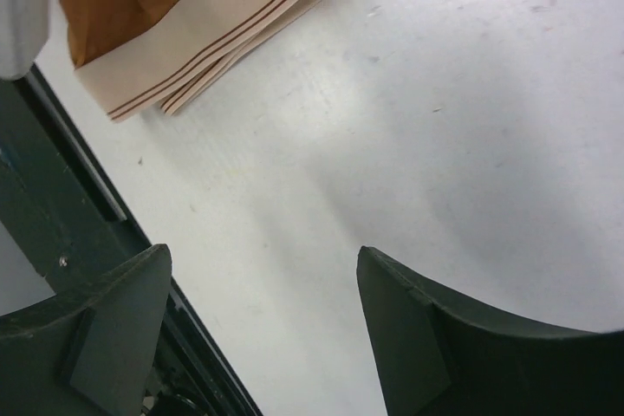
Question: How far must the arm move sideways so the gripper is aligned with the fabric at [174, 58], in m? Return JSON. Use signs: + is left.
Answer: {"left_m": 0.052}

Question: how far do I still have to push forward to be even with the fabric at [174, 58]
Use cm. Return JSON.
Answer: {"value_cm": 12.3}

